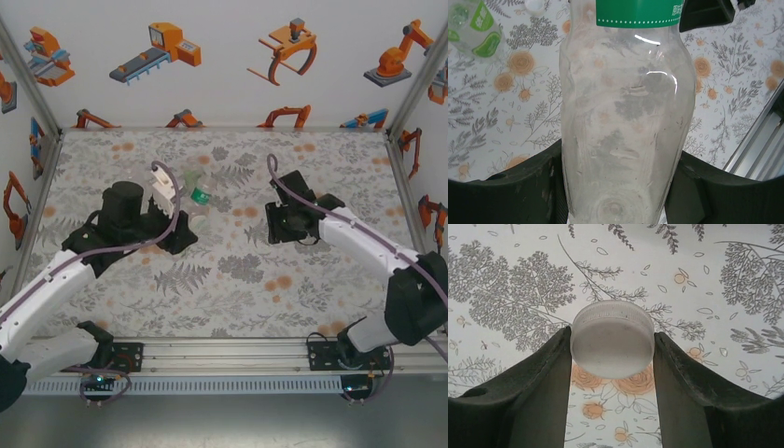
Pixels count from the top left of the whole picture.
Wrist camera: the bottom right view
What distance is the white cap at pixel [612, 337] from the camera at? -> about 13.5 centimetres
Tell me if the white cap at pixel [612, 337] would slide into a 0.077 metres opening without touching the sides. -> yes
